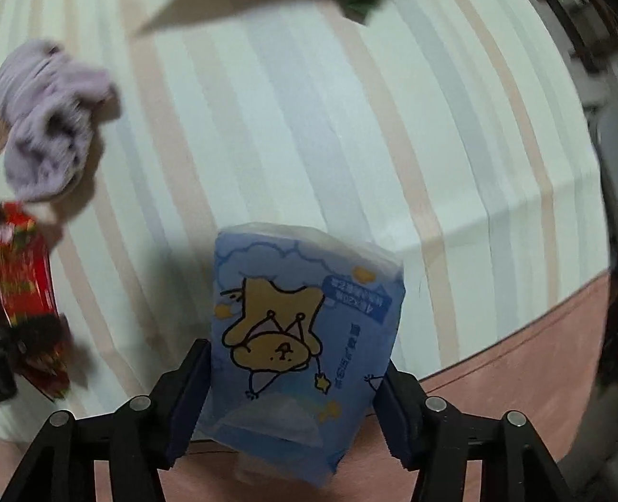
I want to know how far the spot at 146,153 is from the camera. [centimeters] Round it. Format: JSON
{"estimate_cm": 11}

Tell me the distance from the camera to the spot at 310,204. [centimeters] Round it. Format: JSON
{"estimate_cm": 12}

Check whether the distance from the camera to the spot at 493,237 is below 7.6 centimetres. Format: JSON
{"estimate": false}

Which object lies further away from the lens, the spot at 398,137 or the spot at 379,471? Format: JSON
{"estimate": "spot at 379,471"}

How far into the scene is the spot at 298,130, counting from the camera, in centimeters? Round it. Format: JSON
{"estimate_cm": 11}

